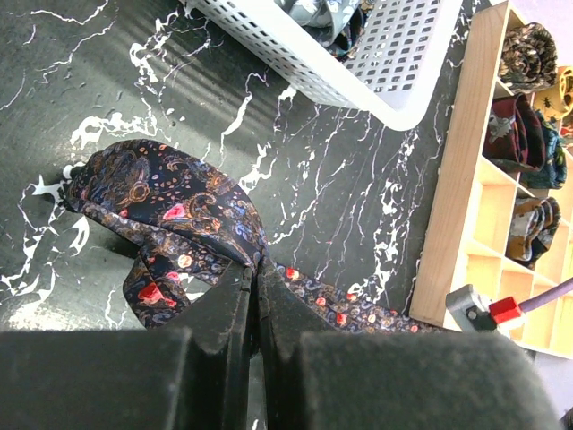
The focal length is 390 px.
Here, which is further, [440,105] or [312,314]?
[440,105]

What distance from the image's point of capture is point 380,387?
0.102 feet

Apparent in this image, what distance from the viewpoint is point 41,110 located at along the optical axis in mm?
254

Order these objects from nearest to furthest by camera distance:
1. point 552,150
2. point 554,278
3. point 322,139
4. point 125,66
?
point 125,66 → point 322,139 → point 552,150 → point 554,278

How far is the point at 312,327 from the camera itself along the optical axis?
81mm

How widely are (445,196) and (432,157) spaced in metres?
0.055

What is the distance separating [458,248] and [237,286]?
0.443 meters

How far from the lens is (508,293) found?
0.623 meters

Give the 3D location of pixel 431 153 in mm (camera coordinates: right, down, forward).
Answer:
(193, -82, 530)

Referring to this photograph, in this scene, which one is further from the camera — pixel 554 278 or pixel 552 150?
pixel 554 278

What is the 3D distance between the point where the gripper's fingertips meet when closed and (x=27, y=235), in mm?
194

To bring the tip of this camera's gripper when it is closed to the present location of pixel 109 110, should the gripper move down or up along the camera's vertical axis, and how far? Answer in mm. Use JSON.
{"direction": "up", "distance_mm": 97}

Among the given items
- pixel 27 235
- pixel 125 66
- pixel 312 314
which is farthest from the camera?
pixel 125 66

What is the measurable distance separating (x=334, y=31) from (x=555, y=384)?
0.784 metres

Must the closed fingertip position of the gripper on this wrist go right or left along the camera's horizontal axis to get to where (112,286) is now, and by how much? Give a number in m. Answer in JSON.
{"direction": "left", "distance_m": 0.121}

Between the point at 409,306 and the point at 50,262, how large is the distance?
42.4 cm

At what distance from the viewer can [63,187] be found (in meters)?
0.264

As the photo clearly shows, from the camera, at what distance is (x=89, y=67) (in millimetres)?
271

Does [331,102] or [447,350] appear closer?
[447,350]

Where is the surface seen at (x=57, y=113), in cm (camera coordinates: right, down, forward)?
(-16.1, -7.1, 26.0)

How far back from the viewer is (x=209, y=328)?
7.8cm

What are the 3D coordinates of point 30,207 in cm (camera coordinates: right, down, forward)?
(-17.5, -0.5, 25.2)

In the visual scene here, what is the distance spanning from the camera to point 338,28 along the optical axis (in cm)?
28.9

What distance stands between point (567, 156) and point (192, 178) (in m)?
0.744

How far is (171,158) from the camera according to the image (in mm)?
146

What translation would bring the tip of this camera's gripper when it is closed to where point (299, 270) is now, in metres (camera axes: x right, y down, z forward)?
(0.026, 0.038, 0.250)

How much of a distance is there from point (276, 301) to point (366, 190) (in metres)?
0.376
